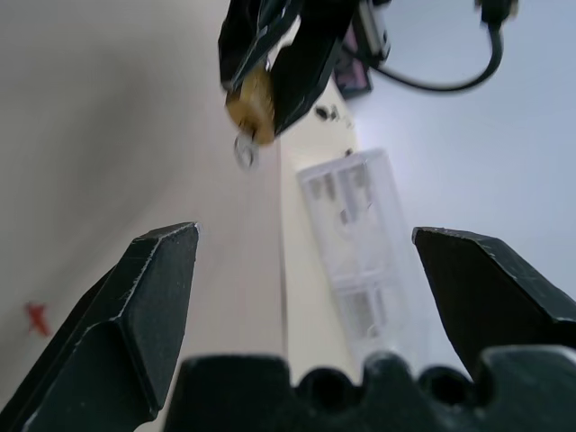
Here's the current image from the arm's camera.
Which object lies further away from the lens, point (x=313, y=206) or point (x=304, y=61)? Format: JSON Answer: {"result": "point (x=313, y=206)"}
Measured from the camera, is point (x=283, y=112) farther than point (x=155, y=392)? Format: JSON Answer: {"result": true}
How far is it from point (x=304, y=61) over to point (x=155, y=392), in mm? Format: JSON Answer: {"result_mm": 148}
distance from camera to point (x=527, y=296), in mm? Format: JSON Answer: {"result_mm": 61}
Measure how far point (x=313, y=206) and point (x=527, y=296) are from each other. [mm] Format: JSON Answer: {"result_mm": 372}
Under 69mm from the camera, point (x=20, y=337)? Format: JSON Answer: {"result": false}
